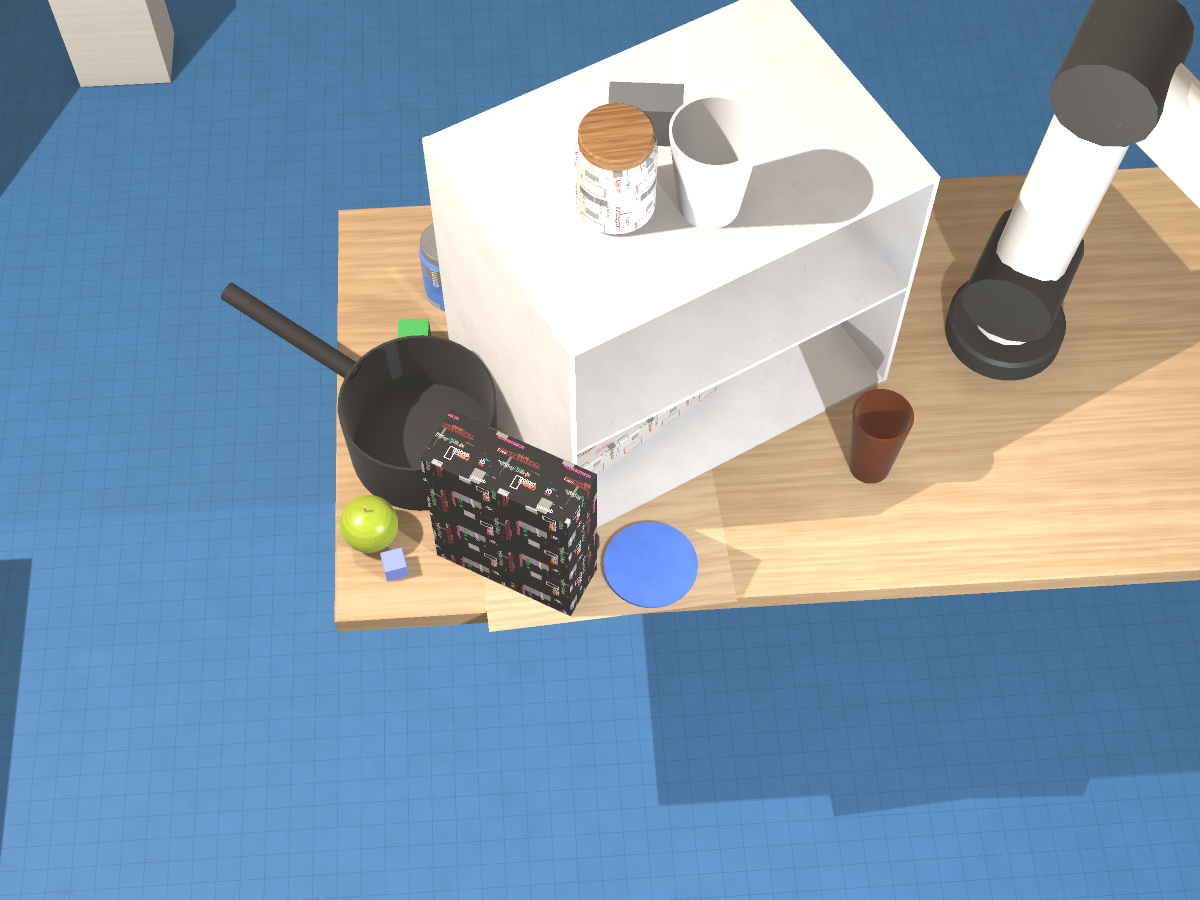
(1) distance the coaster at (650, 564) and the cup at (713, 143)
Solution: ~0.48 m.
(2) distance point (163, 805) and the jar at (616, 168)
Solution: ~1.28 m.
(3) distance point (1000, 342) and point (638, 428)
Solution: ~0.43 m.
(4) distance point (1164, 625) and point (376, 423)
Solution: ~1.25 m.
